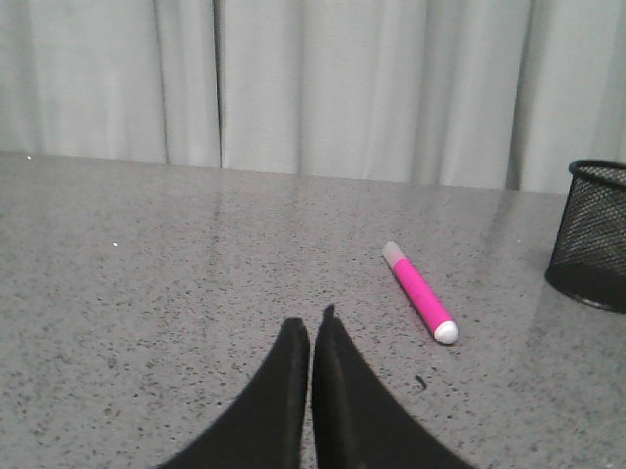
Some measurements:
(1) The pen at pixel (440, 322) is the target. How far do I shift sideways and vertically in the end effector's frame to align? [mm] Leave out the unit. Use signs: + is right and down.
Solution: 83, 99
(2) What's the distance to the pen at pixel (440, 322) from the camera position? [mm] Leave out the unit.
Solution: 305
